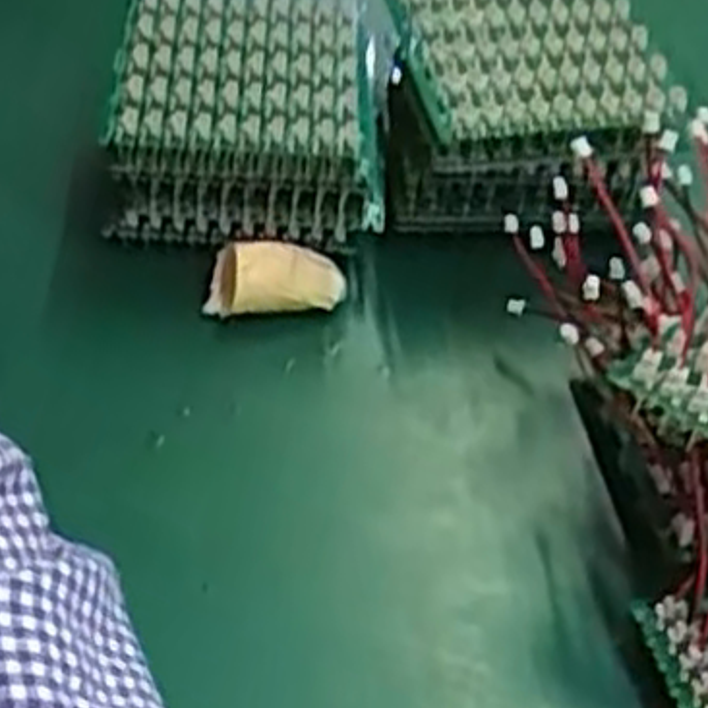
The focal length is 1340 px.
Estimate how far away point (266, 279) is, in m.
0.417
